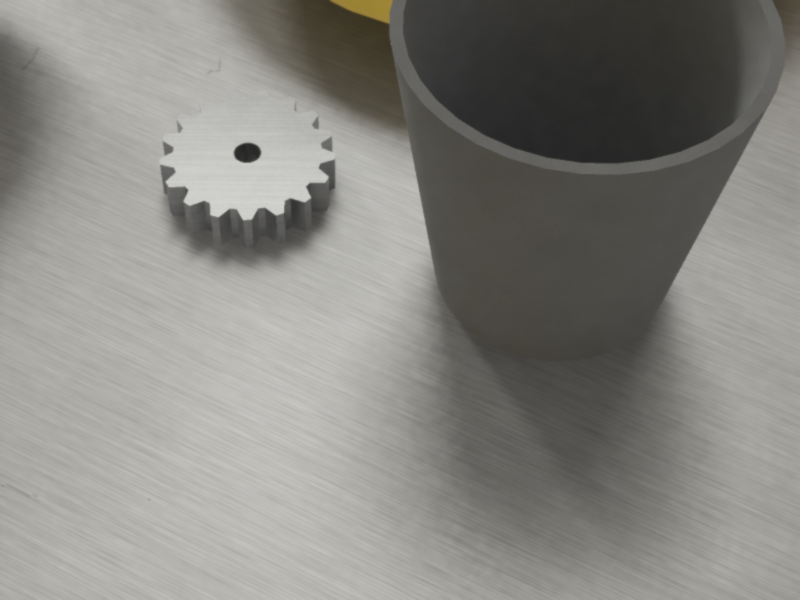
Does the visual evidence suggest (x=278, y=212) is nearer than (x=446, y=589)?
No

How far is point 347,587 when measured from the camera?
0.35m

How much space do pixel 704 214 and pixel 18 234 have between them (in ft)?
0.58

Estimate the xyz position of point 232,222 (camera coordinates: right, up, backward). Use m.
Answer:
(-0.043, 0.020, -0.411)

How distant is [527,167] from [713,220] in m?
0.12

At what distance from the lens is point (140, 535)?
0.36 meters

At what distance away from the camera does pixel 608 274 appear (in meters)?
0.36

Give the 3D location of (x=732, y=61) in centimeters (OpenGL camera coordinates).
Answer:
(7.7, 5.5, -36.4)

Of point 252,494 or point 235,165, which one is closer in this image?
point 252,494

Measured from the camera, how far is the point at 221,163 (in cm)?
41.5

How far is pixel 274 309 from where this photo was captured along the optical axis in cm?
40.1

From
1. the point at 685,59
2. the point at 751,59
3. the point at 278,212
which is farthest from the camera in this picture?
the point at 278,212

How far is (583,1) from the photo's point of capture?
0.39 metres

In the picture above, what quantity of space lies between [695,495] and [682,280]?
64 mm

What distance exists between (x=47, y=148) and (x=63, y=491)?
4.31 inches

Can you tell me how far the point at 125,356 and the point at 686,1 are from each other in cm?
16.1

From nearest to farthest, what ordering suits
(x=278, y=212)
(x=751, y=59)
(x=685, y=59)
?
(x=751, y=59)
(x=685, y=59)
(x=278, y=212)

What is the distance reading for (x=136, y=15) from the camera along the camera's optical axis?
466 millimetres

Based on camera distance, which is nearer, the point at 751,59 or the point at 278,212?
the point at 751,59

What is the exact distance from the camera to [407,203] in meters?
0.42

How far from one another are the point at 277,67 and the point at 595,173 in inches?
6.29

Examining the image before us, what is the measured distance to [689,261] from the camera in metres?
0.41

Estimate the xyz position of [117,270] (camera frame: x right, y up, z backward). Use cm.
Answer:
(-7.3, 0.8, -40.8)
